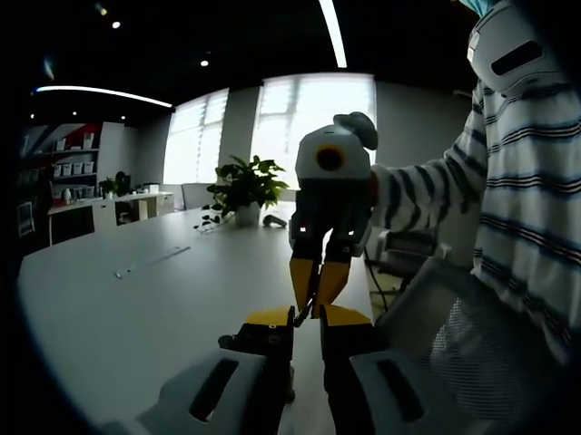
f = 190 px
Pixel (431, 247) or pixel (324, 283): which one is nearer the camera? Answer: Pixel (324, 283).
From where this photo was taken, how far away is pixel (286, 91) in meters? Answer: Approx. 2.43 metres.
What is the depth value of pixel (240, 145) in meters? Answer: Approx. 2.72 metres.
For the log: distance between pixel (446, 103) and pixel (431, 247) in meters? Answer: Approx. 2.17 metres.
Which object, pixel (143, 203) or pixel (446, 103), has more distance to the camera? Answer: Pixel (143, 203).
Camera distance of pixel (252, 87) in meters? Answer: Approx. 2.50 metres.
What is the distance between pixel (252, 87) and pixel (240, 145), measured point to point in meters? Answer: Approx. 1.04 metres.
